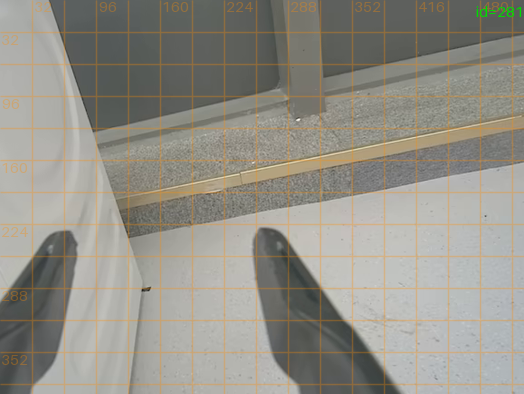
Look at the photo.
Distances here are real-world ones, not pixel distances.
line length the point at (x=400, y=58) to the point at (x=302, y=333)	127.2 centimeters
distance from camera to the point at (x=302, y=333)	8.6 centimeters
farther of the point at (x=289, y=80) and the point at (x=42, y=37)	The point at (x=289, y=80)
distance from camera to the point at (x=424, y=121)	108.8 centimeters
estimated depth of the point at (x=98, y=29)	103.5 centimeters
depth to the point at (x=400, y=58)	124.6 centimeters
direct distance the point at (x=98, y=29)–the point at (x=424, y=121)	80.3 centimeters
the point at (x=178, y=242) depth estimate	100.5 centimeters
